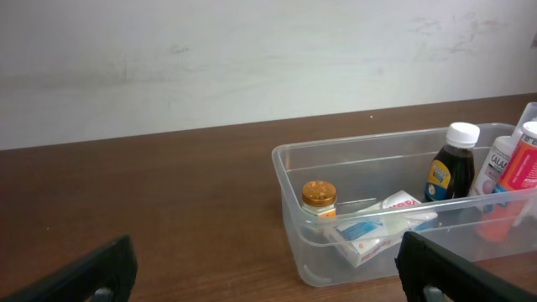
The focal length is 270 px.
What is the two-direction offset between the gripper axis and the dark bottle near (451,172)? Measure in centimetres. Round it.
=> right: 22 centimetres and down: 9 centimetres
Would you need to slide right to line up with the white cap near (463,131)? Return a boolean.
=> true
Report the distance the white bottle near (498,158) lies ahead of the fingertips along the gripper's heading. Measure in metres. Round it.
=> 0.21 metres
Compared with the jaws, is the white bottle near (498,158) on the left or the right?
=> right
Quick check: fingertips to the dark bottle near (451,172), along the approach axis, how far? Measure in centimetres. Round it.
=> 21 centimetres
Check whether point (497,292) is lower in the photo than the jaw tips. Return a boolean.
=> true
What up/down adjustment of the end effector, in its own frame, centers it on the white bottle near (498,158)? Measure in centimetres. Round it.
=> down: 8 centimetres
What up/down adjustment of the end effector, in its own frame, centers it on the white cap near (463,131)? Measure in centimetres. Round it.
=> down: 4 centimetres
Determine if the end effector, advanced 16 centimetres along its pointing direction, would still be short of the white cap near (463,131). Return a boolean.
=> true
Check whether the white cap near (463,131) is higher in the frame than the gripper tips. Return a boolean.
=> true
